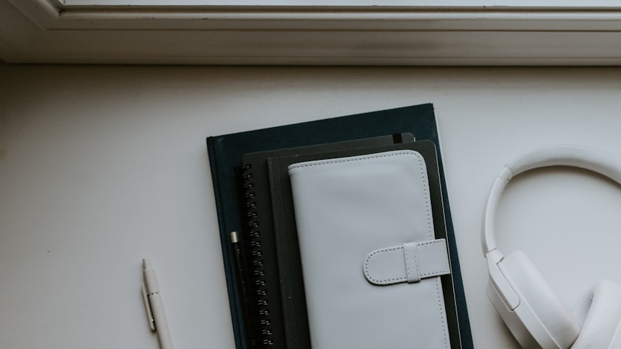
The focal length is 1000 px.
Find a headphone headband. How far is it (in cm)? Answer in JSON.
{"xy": [602, 169], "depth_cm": 88.0}
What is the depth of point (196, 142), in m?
0.889
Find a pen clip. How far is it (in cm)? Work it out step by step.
Location: (148, 308)
Edges: (142, 282), (154, 331)
Apparent span = √((154 - 142)² + (331 - 282)²) = 50 px
True span ≈ 4.3 cm
Distance = focal length × true span / apparent span = 1000 × 4.3 / 50 = 86.0 cm
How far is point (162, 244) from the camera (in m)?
0.876
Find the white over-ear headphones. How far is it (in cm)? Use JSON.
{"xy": [600, 310], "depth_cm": 80.8}
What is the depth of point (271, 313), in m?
0.855
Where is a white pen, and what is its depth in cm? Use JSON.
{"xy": [163, 336], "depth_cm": 85.8}
